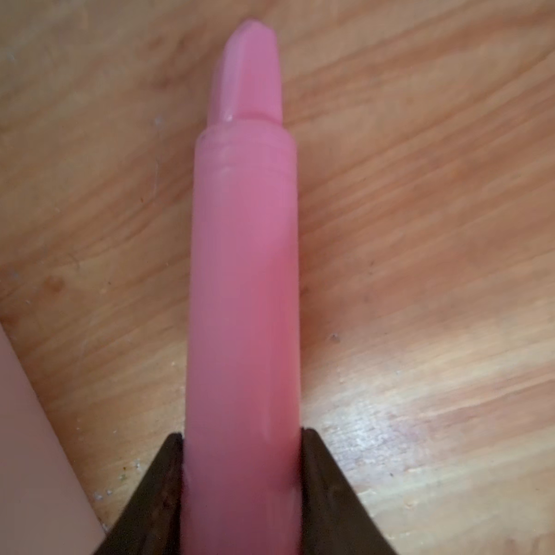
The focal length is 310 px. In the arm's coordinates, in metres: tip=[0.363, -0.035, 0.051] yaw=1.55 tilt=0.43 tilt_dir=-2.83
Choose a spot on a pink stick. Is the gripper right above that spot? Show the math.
Pink stick: pixel (240, 515)
Spot straight below the gripper: (246, 448)
Offset right in the image ≈ 0.002 m
Offset up in the image ≈ -0.002 m
Image right, in the arm's axes = (cos(yaw), sin(yaw)) = (cos(1.55), sin(1.55)) = (0.021, 1.000)
Image up, in the arm's axes = (-sin(yaw), cos(yaw)) = (-1.000, 0.021)
Move = offset right · image right + offset up · image up = 0.002 · (0.021, 1.000) + (-0.002) · (-1.000, 0.021) = (0.002, 0.002) m
Target = tip + move = (0.363, -0.035) + (0.002, 0.002) = (0.365, -0.033) m
Length of the move = √(0.002² + 0.002²) = 0.003 m
Lined up (within 0.02 m)? 0.003 < 0.02, so yes
